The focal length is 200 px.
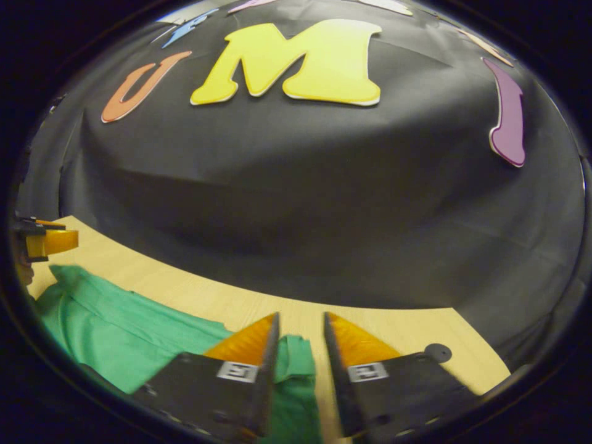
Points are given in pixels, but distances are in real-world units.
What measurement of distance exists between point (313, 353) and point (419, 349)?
0.557 feet

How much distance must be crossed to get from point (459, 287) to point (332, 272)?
0.924 ft

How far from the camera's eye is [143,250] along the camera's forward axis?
37.5 centimetres

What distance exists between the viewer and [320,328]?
24.8 cm

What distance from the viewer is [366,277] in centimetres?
31.0

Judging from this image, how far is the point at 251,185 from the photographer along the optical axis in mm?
289

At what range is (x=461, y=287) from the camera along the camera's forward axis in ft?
0.893

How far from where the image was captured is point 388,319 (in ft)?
0.906

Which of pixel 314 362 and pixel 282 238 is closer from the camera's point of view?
pixel 314 362

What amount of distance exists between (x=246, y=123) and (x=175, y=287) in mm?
330

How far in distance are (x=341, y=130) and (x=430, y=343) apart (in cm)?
40.4

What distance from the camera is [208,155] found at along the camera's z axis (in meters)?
0.285

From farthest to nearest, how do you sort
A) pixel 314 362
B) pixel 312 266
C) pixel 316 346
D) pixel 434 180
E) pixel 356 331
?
pixel 312 266 > pixel 434 180 > pixel 316 346 > pixel 314 362 > pixel 356 331

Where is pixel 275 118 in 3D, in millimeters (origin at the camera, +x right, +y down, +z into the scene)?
(-32, -175, 254)

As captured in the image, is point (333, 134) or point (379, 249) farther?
point (379, 249)

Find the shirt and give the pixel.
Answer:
[116, 333]

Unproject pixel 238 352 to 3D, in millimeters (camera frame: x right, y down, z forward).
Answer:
(-30, 74, 75)

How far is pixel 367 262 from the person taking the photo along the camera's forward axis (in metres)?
0.302
